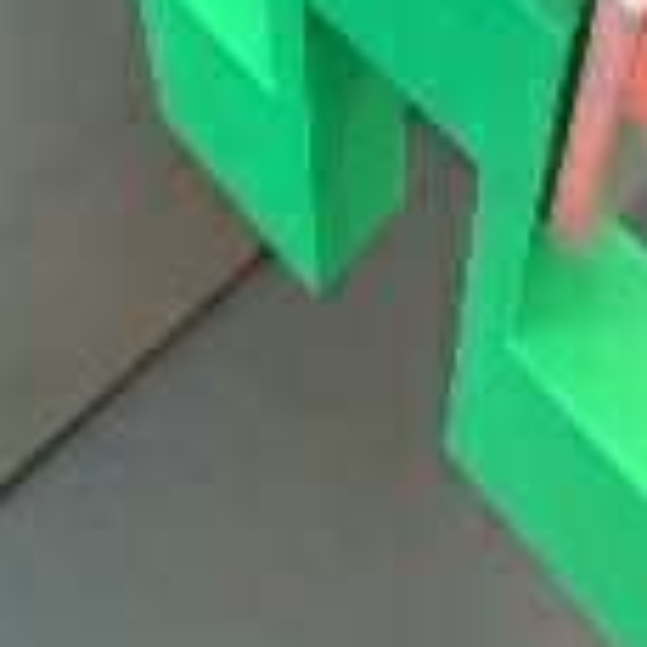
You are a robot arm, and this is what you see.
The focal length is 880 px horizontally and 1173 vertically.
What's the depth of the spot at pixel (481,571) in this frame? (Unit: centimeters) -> 38.9 cm
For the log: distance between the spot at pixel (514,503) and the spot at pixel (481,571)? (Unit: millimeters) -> 212 mm
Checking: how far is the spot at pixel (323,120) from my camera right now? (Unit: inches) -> 7.2 in
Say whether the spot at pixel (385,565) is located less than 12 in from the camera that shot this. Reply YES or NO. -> NO
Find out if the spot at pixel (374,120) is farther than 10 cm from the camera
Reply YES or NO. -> YES
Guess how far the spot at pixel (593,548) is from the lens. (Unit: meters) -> 0.169 m
